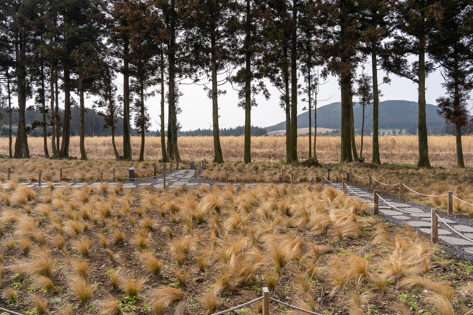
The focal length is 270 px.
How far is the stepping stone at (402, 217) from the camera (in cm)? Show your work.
Edge pixels: (392, 217), (410, 217)
Real size ≈ 36.4 cm
Size in pixels = 410 − 392 = 18 px
Depth = focal length × real size / size in pixels = 270 × 36.4 / 18 = 546.0 cm
